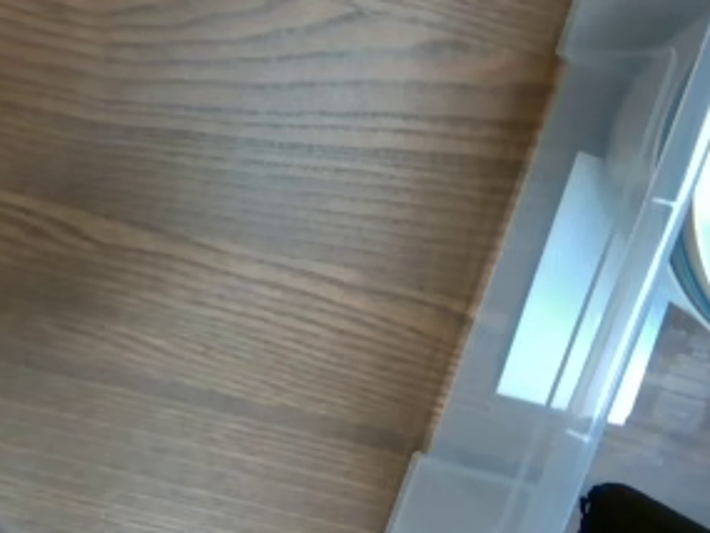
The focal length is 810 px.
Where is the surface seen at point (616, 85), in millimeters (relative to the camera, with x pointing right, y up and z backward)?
(118, 85, -403)

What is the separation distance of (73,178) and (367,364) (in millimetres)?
169

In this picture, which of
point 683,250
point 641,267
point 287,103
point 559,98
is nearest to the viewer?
point 641,267

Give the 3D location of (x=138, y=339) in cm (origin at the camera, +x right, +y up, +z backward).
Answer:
(-10.3, -3.5, -37.6)

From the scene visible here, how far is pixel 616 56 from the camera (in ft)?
1.28

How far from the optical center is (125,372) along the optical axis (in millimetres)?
378

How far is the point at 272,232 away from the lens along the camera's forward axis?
15.13 inches

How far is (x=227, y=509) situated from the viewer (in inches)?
15.92

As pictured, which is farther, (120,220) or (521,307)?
(521,307)

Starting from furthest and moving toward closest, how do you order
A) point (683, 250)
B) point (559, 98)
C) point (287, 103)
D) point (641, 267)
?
point (559, 98) → point (287, 103) → point (683, 250) → point (641, 267)

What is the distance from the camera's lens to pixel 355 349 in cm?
40.6

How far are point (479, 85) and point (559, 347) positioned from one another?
0.14m

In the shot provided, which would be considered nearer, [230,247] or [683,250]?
[683,250]

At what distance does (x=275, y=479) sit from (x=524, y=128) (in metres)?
0.21

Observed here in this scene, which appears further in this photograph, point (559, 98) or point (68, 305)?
point (559, 98)

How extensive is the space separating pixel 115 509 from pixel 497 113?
266 mm

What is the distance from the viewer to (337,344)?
40.3 centimetres

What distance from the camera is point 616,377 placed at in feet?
0.94

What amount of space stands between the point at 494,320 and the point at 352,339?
7.1cm

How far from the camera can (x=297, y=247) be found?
0.39 metres

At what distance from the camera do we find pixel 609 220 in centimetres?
31.5

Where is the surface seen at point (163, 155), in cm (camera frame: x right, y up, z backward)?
(-8.9, 5.1, -36.4)

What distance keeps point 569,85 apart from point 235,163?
0.16 m
